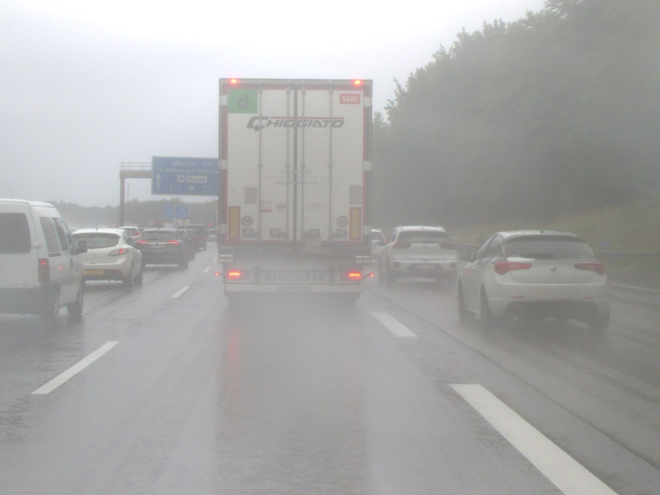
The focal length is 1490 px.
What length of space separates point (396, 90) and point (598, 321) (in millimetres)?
6685

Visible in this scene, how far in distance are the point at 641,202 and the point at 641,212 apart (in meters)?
0.40

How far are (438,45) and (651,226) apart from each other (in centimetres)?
4331

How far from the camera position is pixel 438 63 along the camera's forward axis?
2489 centimetres

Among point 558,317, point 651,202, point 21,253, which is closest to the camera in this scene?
point 558,317

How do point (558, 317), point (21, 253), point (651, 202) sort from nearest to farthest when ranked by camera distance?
1. point (558, 317)
2. point (21, 253)
3. point (651, 202)

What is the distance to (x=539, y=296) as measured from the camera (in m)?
20.0

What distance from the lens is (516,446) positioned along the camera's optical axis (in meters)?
10.2

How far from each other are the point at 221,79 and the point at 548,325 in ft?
25.4

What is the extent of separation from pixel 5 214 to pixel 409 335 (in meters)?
5.99

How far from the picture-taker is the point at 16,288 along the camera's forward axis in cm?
2108

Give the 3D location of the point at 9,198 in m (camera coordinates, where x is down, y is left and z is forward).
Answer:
(-0.69, 4.55, 21.13)

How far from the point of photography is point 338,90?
25.0 m

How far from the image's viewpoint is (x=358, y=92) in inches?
985

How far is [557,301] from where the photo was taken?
19.7 metres

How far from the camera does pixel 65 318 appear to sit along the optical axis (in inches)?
840

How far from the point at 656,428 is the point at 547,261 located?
864cm

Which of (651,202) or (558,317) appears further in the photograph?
(651,202)

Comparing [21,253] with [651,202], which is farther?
[651,202]

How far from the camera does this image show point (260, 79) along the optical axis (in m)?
24.9

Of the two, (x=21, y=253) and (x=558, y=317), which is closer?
(x=558, y=317)

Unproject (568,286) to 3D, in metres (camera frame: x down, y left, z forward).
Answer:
(0.52, -3.19, 19.98)

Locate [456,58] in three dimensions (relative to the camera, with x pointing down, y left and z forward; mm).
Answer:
(-3117, -2108, 24838)
